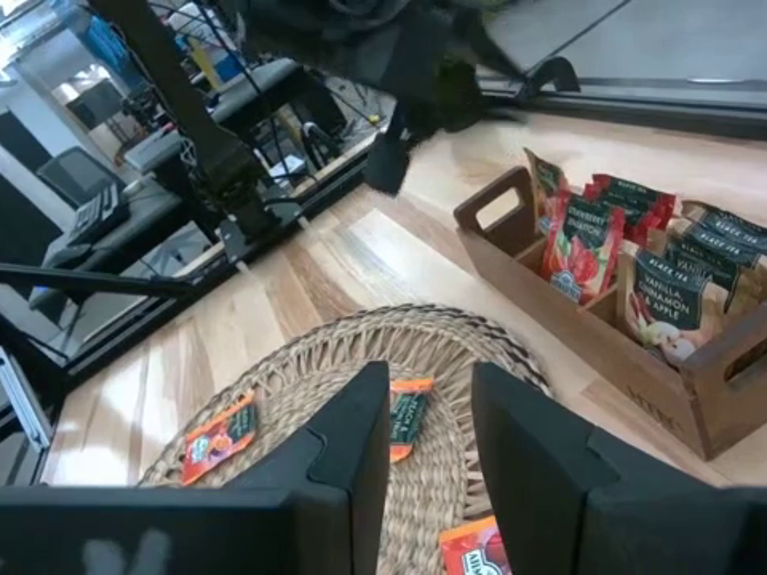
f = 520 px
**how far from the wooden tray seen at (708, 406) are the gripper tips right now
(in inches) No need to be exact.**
roughly 7 in

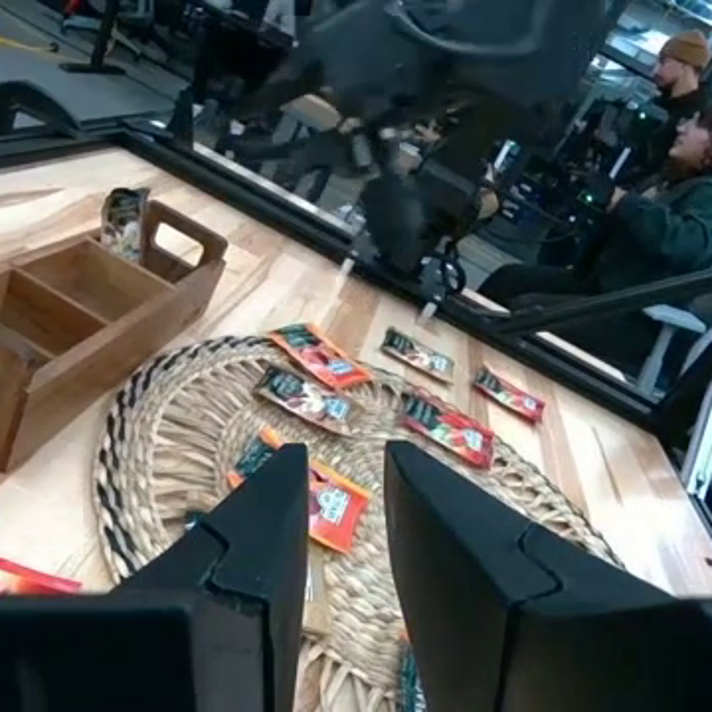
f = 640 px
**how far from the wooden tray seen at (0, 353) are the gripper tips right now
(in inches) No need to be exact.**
roughly 8 in

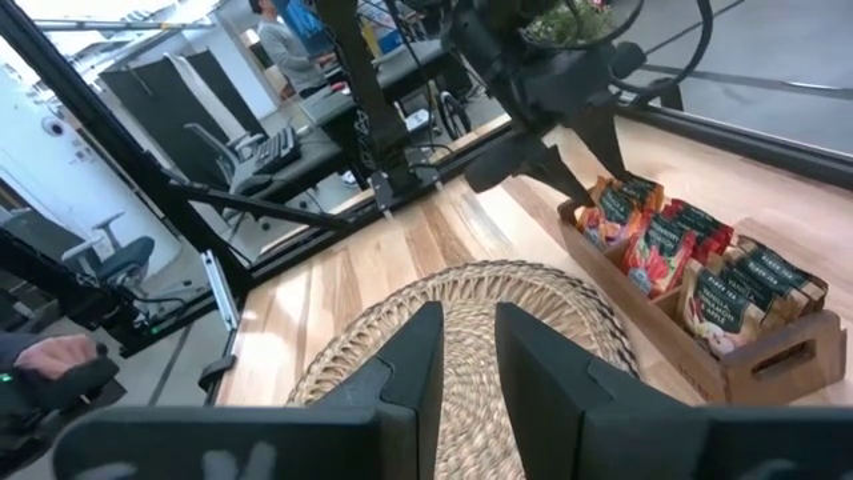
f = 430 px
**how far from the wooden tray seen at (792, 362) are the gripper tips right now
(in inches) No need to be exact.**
roughly 10 in

